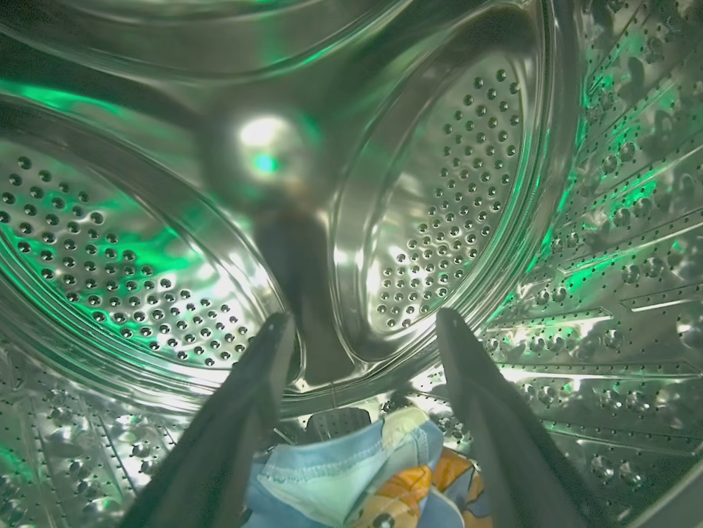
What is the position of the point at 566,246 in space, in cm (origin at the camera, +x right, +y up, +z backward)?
(18.1, 1.5, -29.4)

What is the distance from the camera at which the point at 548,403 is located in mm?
260

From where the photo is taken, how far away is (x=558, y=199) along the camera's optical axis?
11.87 inches

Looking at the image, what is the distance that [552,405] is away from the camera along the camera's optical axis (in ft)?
0.84

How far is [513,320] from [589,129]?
17.1 centimetres

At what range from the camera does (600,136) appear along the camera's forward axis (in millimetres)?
256

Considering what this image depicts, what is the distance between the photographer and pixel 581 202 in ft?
0.93

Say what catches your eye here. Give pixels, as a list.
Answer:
- clothes (344, 478)

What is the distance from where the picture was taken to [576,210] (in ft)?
0.94

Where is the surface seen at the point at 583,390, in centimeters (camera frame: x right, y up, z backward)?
(16.1, -8.8, -24.1)

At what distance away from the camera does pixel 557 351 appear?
277mm

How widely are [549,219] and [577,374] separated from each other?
0.433 ft

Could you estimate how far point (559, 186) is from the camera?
0.30 m
